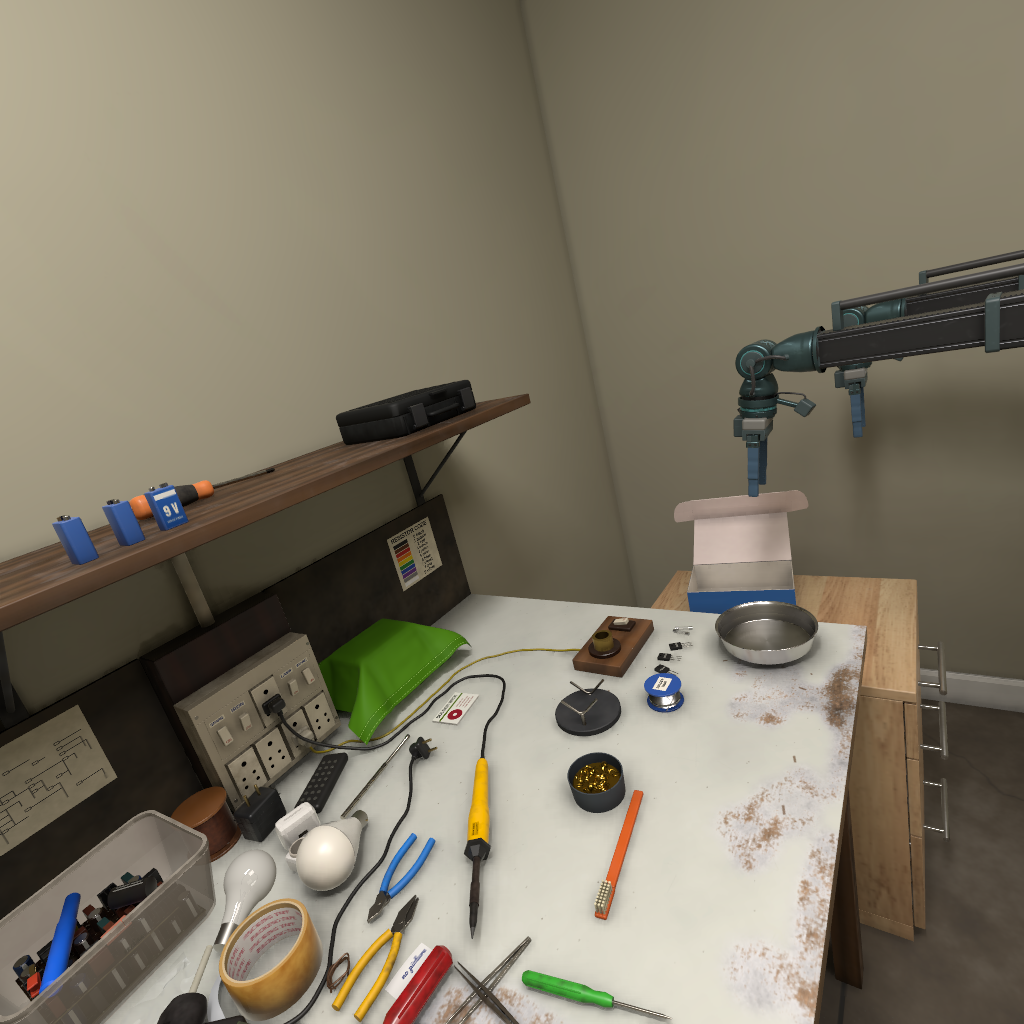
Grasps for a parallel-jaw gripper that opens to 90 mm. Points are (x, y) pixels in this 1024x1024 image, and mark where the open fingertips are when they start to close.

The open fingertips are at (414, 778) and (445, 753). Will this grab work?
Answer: No

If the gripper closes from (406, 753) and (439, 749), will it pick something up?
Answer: Yes

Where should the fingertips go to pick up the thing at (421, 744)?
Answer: [[398, 759], [443, 752]]

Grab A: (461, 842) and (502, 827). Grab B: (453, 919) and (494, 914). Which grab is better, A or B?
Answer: A

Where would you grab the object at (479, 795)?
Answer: [[463, 836], [499, 830]]

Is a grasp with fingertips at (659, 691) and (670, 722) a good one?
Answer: No

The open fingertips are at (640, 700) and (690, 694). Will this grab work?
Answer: Yes

